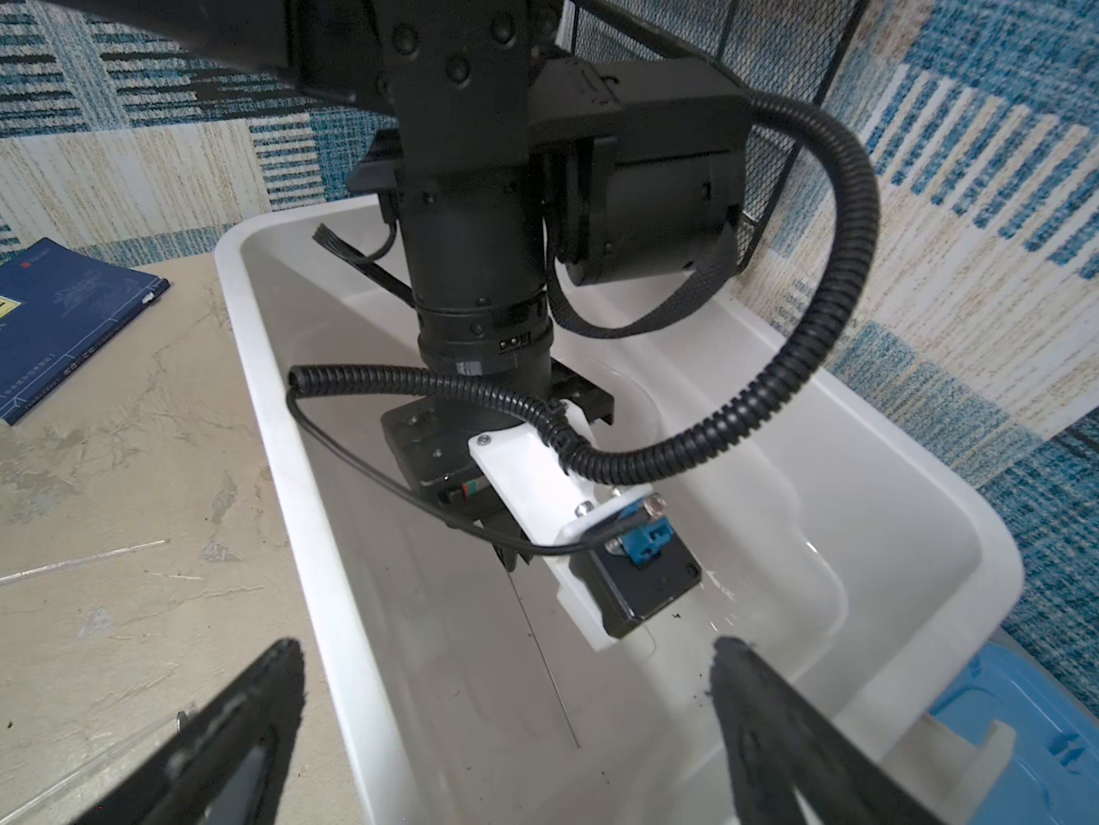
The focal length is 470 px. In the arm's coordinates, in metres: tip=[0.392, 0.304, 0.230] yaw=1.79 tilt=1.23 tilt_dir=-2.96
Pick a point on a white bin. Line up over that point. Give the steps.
White bin: at (856, 554)
Spot straight below the gripper: (463, 797)
Error right in the picture ≈ 0.178 m
Error up in the picture ≈ 0.074 m
Picture right, in the arm's axes = (cos(yaw), sin(yaw)) = (cos(1.79), sin(1.79)) = (-0.217, 0.976)
Picture up, in the arm's axes = (-sin(yaw), cos(yaw)) = (-0.976, -0.217)
Move = error right · picture right + error up · picture up = 0.178 · (-0.217, 0.976) + 0.074 · (-0.976, -0.217) = (-0.111, 0.158) m
Goal = tip + move = (0.392, 0.304) + (-0.111, 0.158) = (0.281, 0.462) m
Distance to move = √((-0.111)² + 0.158²) = 0.193 m
Lined up to begin with (within 0.02 m)? 0.193 ≥ 0.02, so no
